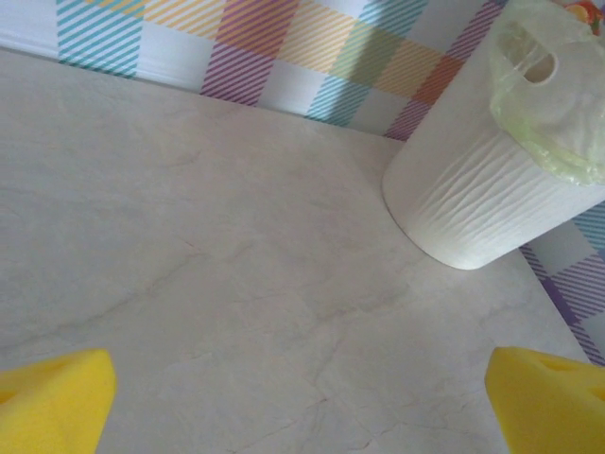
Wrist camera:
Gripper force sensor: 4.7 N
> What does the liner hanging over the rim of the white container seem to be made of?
It seems to be made of thin, translucent plastic.
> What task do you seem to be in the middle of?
The task isn't clear from this one view, as my gripper is open and holding nothing, with a lined white container nearby.
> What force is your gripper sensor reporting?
4.7 N
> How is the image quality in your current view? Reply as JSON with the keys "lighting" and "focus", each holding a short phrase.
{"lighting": "dim and soft", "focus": "slightly soft"}
> Estimate the distance from the camera to the bin near column 473, row 199. No need to be exact.
About 0.45 m
